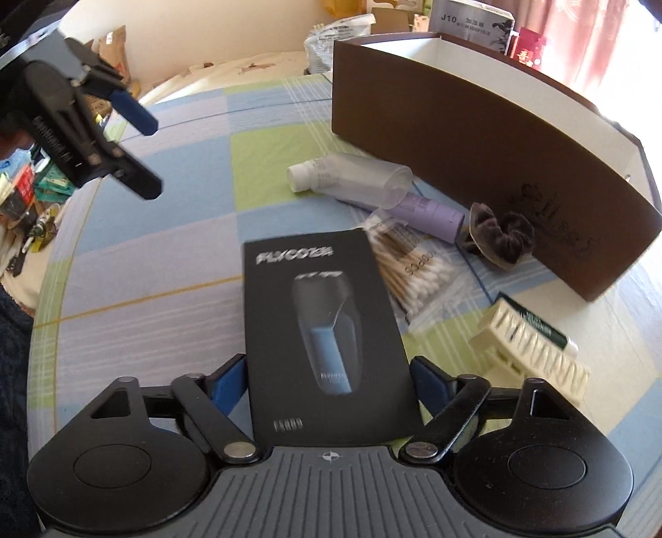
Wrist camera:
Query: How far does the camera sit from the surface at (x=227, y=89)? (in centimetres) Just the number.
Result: 42.2
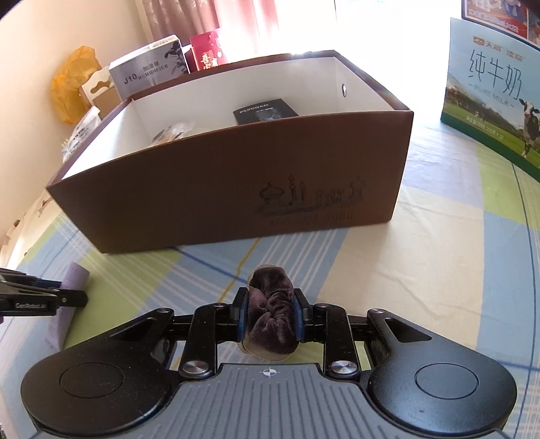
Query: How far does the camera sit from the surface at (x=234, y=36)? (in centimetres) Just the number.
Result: 114.0
